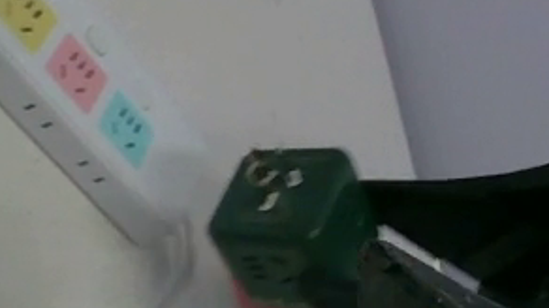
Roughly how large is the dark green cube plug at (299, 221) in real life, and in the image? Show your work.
Physical span ≈ 6.8 cm
Endpoints: (227, 262), (360, 188)
Apparent span = sqrt((360 - 227)^2 + (262 - 188)^2) = 152 px
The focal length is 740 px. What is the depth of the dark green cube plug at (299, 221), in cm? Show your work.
Distance from the camera = focal length * physical span / apparent span = 740 * 6.8 / 152 = 33.1 cm
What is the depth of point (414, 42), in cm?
92.9
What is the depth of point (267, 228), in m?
0.312
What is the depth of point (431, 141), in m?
0.900
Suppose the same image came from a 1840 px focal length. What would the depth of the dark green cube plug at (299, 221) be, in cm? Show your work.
Distance from the camera = focal length * physical span / apparent span = 1840 * 6.8 / 152 = 82.3 cm
